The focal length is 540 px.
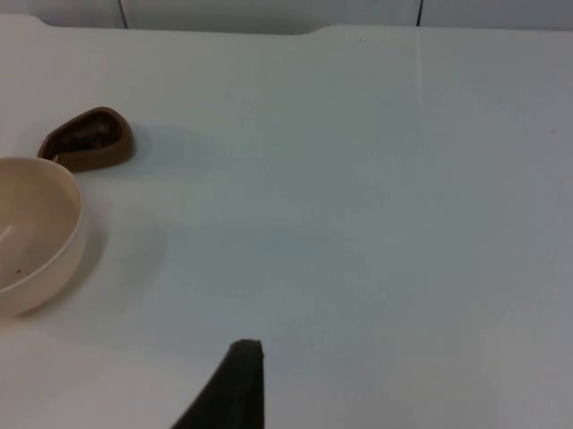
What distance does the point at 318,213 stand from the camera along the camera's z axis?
51.1 cm

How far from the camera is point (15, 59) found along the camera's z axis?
0.697 m

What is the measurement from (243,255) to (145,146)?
0.186 m

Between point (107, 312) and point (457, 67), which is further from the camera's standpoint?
point (457, 67)

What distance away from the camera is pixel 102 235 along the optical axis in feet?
1.650

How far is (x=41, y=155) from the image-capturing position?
0.547 meters

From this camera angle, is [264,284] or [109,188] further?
[109,188]

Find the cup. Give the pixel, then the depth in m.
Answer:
(88, 138), 0.571 m

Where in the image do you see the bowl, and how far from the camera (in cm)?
[31,232], 50.4 cm

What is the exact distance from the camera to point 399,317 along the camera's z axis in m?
0.435

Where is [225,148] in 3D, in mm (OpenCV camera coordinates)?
(-64, -86, 575)

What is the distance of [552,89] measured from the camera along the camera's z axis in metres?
0.622

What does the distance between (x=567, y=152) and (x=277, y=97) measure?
0.311m

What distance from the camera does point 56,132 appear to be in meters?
0.562

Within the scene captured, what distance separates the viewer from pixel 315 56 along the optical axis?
0.681 meters

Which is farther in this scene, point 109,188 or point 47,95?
point 47,95

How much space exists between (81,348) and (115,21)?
510 millimetres

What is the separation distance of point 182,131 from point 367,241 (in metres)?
0.246

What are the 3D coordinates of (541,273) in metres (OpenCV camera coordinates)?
(0.213, 0.036, 0.459)
